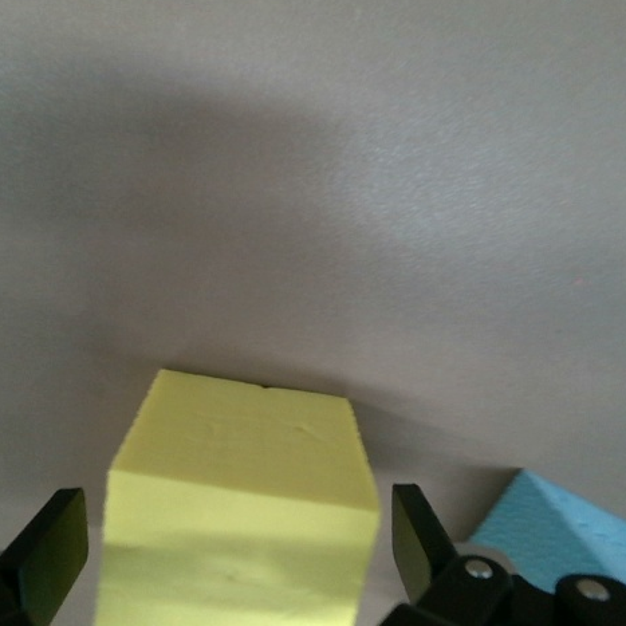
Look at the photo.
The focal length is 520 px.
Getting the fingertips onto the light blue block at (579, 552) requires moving 3.8 inches to the right, 0.3 inches down and 0.9 inches back.
